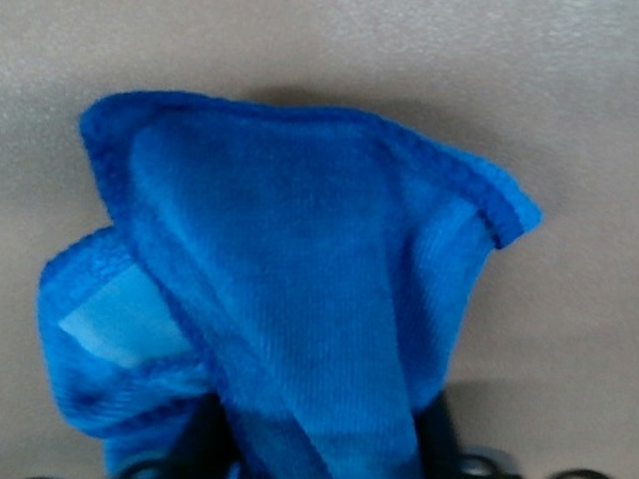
- range delta pixel column 8, row 140 minus the rag at pixel column 284, row 297 (cm): 2
- pixel column 48, row 137 camera distance (cm): 14
- depth at pixel column 430, row 160 (cm): 12
- closer to camera (pixel column 2, row 456 vs pixel column 200, row 197): pixel column 200, row 197
- distance from camera to pixel column 118, row 74 (cm): 13
- range pixel column 430, row 160 to pixel column 88, row 278 (cm): 8
- camera range to pixel column 88, row 278 (cm): 14
- distance the rag at pixel column 284, row 297 to pixel column 8, row 140 (cm): 8
